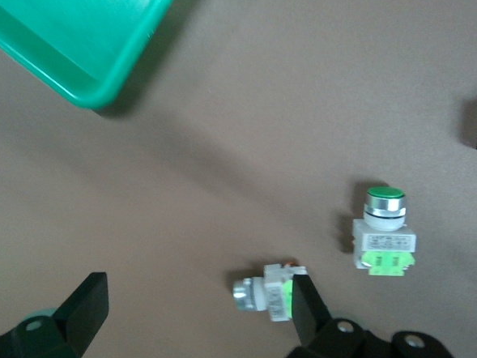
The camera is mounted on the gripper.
Question: sideways move needed to align with the green tray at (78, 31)?
a) 10.5 cm to the right
b) 10.5 cm to the left
Answer: b

Question: Up or down relative to the camera picture to get the arm pointing at the green button at (389, 193)?
a) down
b) up
Answer: b

Question: quick check: the green button at (389, 193) left or right of the tool tip
a) right
b) left
Answer: a

Question: Does the TCP fall short of the green tray after 5 cm along its heading?
a) No
b) Yes
Answer: b

